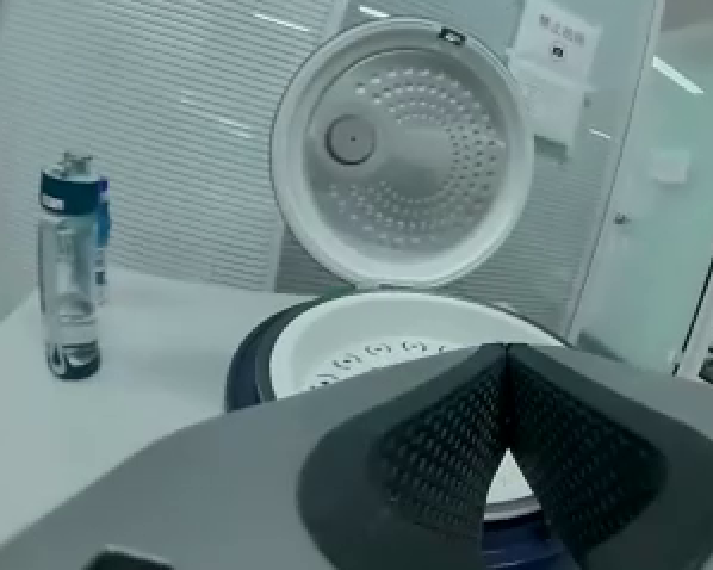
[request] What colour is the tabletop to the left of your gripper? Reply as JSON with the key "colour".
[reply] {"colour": "white"}
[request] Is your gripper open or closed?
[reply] Closed, fingertips touching
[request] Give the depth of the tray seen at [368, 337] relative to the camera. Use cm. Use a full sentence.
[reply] The depth of the tray seen at [368, 337] is 33.3 cm.
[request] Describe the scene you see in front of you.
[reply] A round rice cooker with its lid raised stands on a table, with a slotted steamer insert visible inside it. A clear drinking bottle stands to the left with another bottle behind it. In the background are window blinds, a glass partition with paper signs, and a door.
